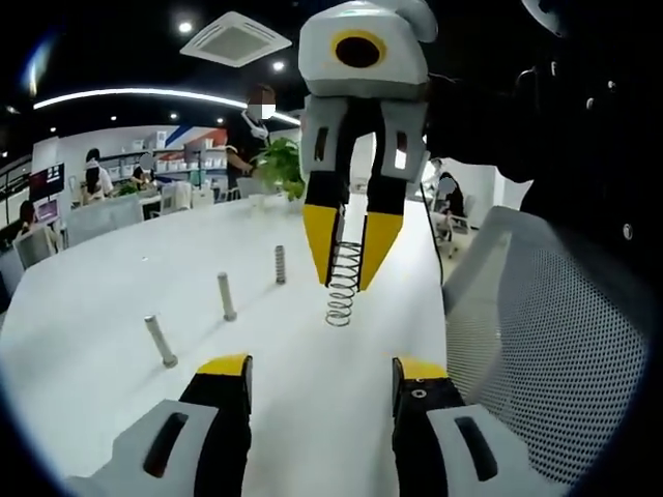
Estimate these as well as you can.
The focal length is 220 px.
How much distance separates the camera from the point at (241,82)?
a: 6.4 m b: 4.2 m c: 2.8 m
c
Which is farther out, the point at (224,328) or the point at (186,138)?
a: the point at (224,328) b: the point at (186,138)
b
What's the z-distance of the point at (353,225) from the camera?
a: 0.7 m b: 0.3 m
a
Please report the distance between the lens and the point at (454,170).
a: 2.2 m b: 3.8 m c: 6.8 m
b
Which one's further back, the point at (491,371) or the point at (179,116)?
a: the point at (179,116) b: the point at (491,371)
a
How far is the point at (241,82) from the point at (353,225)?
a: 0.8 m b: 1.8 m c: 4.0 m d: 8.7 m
c
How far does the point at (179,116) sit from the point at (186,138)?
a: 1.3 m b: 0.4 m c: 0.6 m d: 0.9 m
c
